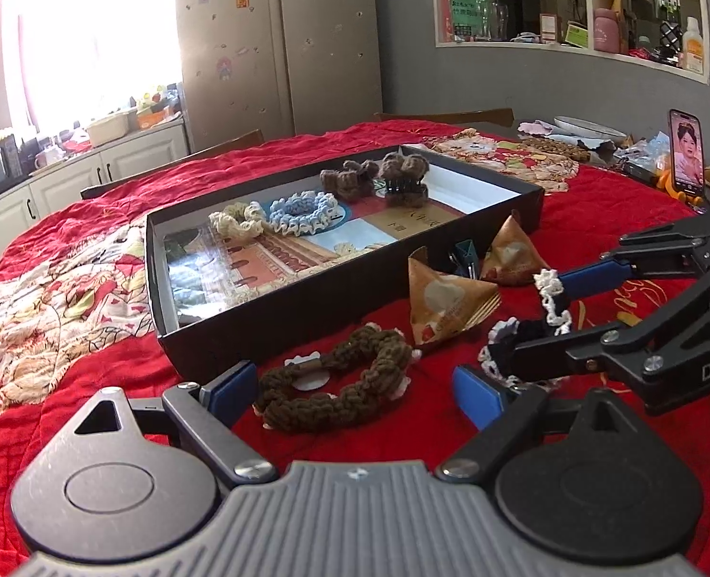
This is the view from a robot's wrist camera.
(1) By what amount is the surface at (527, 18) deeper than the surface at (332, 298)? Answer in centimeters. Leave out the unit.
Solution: 182.8
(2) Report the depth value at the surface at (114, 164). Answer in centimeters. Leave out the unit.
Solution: 137.8
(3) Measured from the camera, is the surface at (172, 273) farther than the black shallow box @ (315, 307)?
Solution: Yes
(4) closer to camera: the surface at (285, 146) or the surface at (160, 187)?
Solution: surface at (160, 187)
